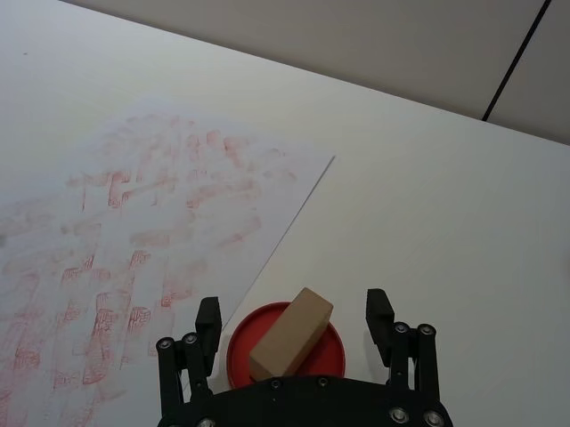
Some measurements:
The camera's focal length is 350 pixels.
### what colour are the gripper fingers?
The gripper fingers are black.

### Estimate the distance from the camera to the spot at (367, 14).
35.5 cm.

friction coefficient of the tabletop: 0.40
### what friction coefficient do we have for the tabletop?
The tabletop's friction coefficient is 0.40.

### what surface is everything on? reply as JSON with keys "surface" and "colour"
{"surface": "flat tabletop", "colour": "white"}

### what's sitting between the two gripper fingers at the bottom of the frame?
It's a tan rectangular block resting in a round, shallow dish.

